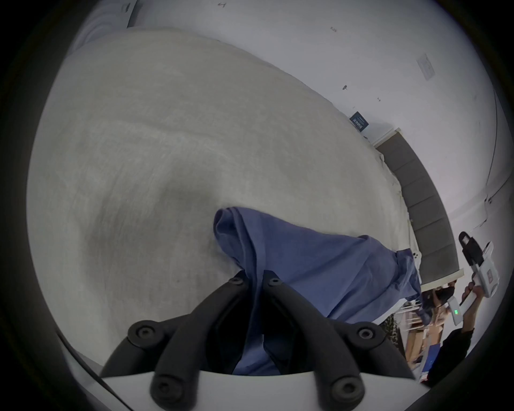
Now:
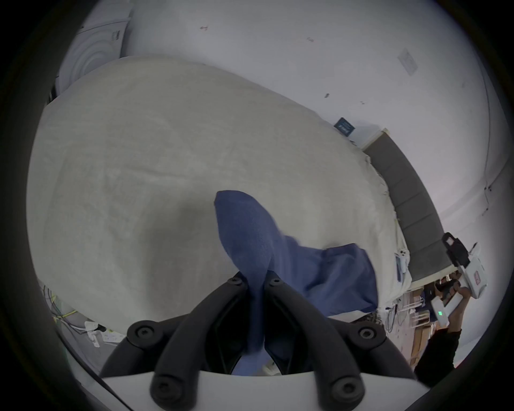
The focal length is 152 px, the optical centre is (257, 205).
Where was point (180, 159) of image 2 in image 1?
[197, 114]
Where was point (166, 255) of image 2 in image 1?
[170, 270]
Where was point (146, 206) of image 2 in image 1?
[135, 176]
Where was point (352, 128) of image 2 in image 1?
[366, 124]
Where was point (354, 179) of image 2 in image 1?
[375, 174]
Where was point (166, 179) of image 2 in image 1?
[174, 136]
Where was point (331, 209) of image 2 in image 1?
[365, 203]
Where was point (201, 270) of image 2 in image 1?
hidden
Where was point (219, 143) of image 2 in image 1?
[248, 105]
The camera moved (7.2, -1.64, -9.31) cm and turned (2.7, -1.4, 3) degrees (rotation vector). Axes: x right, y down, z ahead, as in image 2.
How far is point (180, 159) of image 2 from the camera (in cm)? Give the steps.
Same point in image 1: (197, 114)
Lens distortion: too large to triangulate
Estimated depth ≈ 26.8 cm
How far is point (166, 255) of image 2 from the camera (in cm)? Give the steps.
Same point in image 1: (170, 270)
Lens distortion: too large to triangulate
Estimated depth ≈ 18.7 cm
